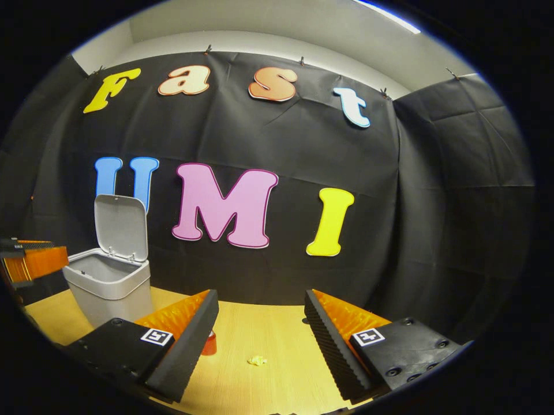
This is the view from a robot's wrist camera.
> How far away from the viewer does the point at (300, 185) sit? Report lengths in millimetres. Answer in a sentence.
The range from the camera to the point at (300, 185) is 666 millimetres.
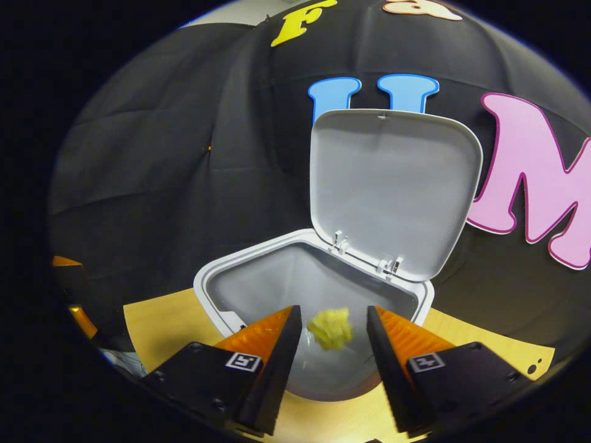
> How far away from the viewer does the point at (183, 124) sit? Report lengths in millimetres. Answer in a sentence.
The range from the camera to the point at (183, 124) is 491 millimetres.
